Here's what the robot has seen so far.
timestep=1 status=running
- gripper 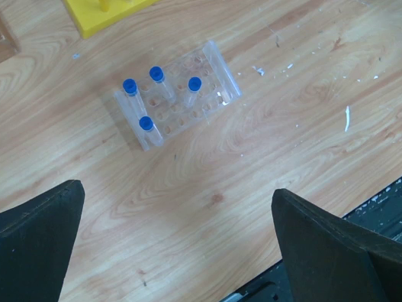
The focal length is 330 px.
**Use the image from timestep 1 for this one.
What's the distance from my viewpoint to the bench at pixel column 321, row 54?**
Approx. 45.1 cm.

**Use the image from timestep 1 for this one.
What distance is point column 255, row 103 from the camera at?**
Approx. 43.3 cm.

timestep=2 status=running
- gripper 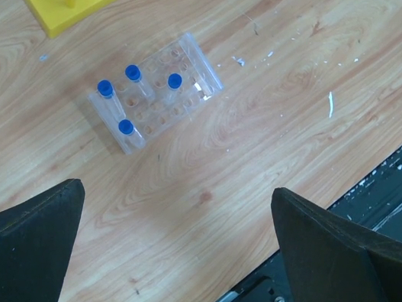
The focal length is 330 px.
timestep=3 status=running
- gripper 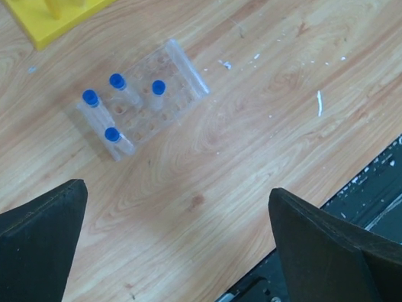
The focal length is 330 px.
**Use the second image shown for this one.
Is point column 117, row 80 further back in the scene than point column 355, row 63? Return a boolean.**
False

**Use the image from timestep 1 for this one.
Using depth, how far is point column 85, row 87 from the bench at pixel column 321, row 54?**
Approx. 31.2 cm.

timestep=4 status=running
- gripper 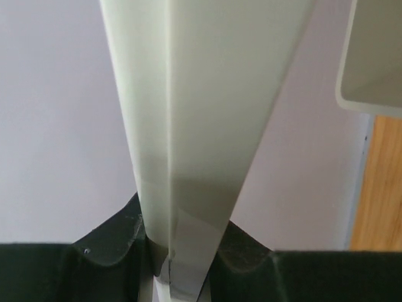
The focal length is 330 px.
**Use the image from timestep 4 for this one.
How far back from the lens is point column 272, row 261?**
Approx. 3.4 cm.

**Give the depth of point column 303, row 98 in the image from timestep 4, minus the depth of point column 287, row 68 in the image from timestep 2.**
16.5 cm.

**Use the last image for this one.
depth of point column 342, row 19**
Approx. 58.1 cm.

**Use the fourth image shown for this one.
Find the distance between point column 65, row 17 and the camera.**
Approx. 51.7 cm.

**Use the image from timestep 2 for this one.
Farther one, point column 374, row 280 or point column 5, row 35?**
Point column 5, row 35.

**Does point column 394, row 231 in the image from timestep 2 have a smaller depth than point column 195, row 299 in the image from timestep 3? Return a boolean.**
False

